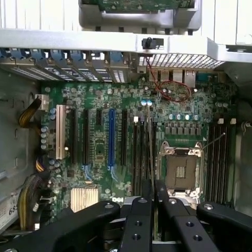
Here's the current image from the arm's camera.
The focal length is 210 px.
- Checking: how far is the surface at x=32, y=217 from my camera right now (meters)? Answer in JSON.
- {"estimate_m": 0.277}
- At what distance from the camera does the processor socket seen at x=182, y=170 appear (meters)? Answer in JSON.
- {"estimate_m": 0.341}
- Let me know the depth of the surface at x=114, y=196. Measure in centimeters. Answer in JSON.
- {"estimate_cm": 34.8}
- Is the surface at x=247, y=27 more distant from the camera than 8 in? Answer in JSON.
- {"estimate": true}
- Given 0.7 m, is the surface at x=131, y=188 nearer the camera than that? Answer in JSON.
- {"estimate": true}
